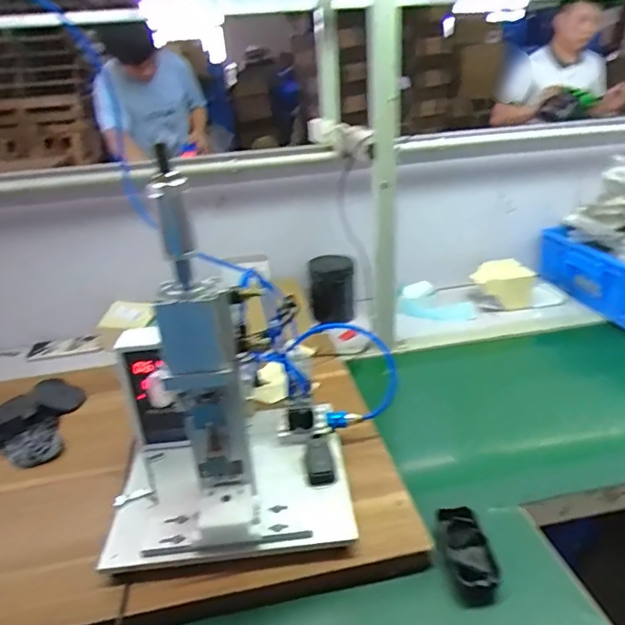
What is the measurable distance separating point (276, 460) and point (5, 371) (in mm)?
745

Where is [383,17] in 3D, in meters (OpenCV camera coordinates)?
(0.120, -0.500, 0.868)

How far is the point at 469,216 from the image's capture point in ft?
4.435

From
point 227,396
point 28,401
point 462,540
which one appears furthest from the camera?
point 28,401

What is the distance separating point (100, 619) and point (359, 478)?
355 mm

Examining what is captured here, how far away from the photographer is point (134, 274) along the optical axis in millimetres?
1305

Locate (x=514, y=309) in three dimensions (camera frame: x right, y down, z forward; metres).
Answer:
(0.494, -0.008, 1.252)

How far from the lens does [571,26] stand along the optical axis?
7.484ft

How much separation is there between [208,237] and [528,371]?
0.739m

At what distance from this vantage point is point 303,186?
1.221 m

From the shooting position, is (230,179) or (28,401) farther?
(230,179)

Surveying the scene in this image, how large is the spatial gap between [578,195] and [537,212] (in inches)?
4.55

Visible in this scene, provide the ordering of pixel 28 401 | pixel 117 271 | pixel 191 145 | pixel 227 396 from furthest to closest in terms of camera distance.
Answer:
1. pixel 191 145
2. pixel 117 271
3. pixel 28 401
4. pixel 227 396

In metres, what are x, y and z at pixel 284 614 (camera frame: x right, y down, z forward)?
(-0.031, 0.335, 0.568)

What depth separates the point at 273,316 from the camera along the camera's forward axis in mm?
819

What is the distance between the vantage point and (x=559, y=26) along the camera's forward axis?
7.633 feet

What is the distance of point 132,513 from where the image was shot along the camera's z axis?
0.657 metres

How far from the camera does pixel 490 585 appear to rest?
22.72 inches

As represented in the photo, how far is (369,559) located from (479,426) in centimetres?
50.8

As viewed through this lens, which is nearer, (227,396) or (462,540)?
(227,396)

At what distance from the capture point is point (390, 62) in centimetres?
89.2

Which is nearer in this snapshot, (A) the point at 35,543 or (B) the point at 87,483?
(A) the point at 35,543

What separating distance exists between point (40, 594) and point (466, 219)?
1194 millimetres
